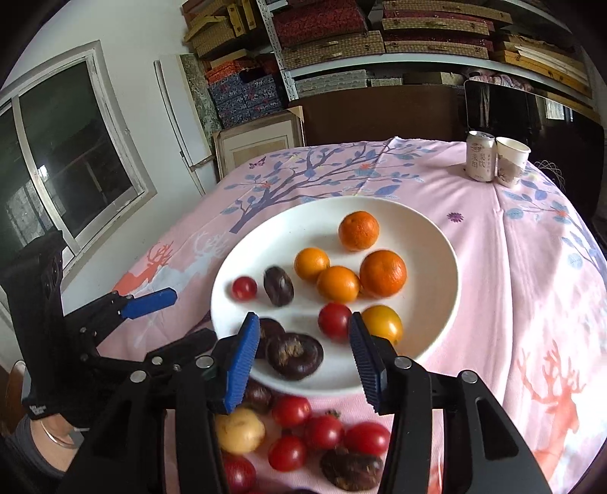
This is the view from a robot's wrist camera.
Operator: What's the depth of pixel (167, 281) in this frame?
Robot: 33.8 centimetres.
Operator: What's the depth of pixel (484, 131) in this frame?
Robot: 71.0 centimetres.
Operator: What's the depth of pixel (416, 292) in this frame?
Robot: 21.2 centimetres.
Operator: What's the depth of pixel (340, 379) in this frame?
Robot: 16.1 centimetres.
